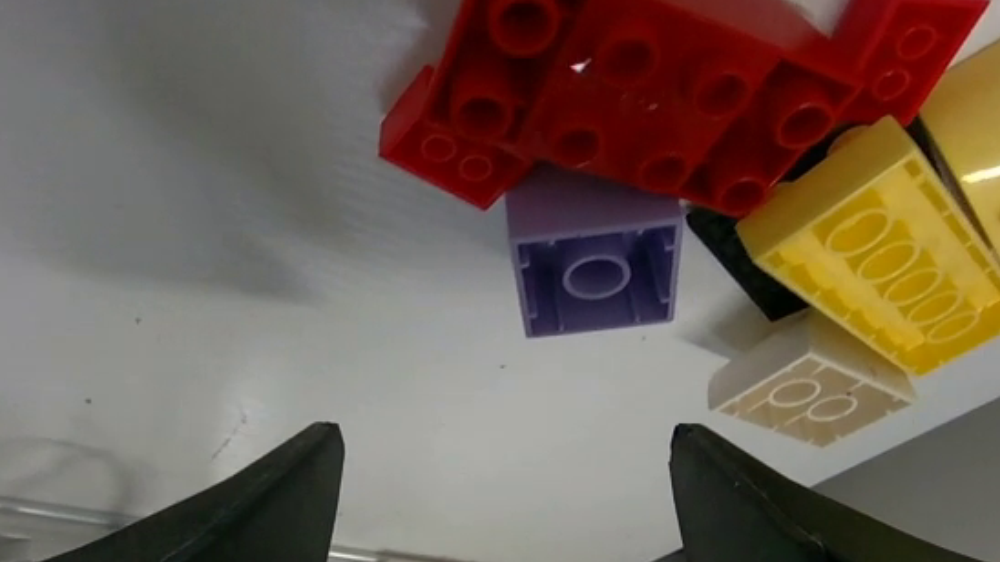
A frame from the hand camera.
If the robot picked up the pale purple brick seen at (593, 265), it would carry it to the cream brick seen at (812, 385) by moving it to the right in the frame.
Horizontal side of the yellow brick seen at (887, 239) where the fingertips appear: left
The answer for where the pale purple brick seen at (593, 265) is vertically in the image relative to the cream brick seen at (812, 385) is up.
